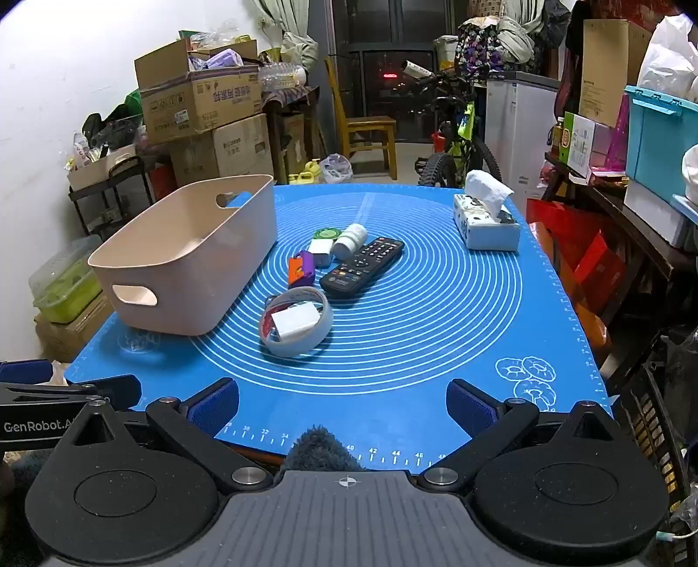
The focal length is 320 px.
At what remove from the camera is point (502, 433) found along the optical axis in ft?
0.233

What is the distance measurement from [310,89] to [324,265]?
5.574 ft

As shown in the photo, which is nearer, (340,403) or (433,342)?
(340,403)

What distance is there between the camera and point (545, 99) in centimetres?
109.2

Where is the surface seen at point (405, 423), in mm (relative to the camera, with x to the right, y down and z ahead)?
(51, 103, 275)

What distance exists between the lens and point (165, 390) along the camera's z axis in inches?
12.48

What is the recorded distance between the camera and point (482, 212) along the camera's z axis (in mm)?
487

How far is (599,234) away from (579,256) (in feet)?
0.694

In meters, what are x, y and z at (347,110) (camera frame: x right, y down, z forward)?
(-0.010, -1.905, 2.724)

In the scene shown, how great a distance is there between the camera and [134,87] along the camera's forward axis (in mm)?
1056

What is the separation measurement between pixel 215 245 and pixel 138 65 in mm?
1072

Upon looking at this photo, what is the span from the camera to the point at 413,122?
2.960 metres

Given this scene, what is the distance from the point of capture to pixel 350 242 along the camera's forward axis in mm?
480

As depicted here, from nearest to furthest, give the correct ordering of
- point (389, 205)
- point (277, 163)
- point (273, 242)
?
point (273, 242), point (389, 205), point (277, 163)

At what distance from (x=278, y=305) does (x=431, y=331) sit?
18.4cm

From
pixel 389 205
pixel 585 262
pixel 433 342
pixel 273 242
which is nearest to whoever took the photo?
pixel 433 342

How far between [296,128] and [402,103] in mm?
1779

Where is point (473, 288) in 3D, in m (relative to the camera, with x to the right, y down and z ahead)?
(0.172, -0.027, 0.424)

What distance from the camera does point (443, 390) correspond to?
0.300 metres

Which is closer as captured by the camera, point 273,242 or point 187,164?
point 273,242

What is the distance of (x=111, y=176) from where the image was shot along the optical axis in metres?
0.846

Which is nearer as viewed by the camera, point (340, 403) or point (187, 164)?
point (340, 403)

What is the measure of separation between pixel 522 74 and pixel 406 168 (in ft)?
4.487
